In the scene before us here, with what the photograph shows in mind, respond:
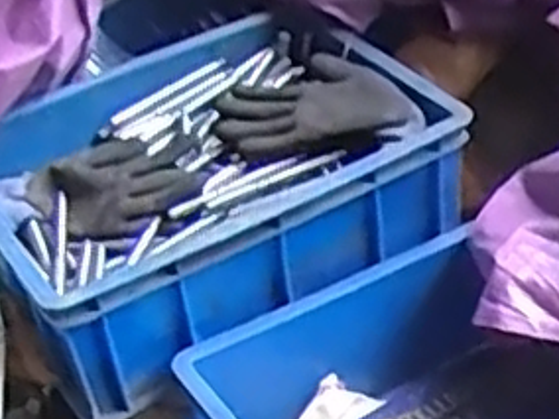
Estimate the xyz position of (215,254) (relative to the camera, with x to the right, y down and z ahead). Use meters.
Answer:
(-0.050, 0.035, 0.885)

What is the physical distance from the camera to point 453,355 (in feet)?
3.429

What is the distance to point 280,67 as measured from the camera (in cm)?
111.8

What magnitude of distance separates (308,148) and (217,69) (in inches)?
6.40

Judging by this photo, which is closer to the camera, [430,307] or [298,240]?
[298,240]

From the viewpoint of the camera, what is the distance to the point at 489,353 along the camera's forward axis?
3.396ft

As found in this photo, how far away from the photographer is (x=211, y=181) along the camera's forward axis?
1.006 metres

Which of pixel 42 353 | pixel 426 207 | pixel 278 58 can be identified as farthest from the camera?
pixel 278 58

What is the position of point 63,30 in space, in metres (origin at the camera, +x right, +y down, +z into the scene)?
(-0.186, -0.154, 1.004)

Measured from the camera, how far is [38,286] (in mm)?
868

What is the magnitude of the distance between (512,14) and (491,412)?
15.49 inches

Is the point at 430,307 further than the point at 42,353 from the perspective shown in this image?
Yes

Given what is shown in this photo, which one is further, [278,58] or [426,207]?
[278,58]

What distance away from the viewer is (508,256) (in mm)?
901

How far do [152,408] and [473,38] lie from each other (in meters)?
0.499

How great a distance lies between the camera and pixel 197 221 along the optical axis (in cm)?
99.6

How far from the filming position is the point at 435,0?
1.090 meters

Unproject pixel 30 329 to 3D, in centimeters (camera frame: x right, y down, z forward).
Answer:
(-19.4, 9.4, 88.3)

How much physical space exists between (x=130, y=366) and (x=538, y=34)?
0.538 meters

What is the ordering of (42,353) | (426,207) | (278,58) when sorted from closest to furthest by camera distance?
(42,353) → (426,207) → (278,58)

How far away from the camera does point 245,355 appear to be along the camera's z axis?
0.947 m

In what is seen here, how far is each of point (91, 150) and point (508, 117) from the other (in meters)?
0.441

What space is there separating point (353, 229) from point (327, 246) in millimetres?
27
